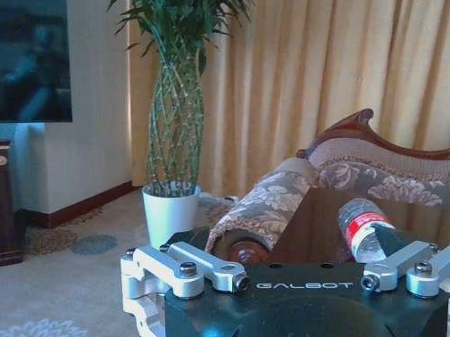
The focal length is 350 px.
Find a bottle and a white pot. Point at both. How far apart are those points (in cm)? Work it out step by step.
Bottle: at (360, 214), depth ~ 47.6 cm
White pot: at (170, 216), depth ~ 195.6 cm
Difference in the image plane ~ 75.5 cm
Depth difference = 195.6 - 47.6 = 148.0 cm
Total distance = sqrt(difference in the image plane**2 + depth difference**2) = sqrt(75.5**2 + 148.0**2) = 166.1 cm
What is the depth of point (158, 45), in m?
1.840
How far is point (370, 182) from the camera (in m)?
1.600
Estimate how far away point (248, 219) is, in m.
1.078
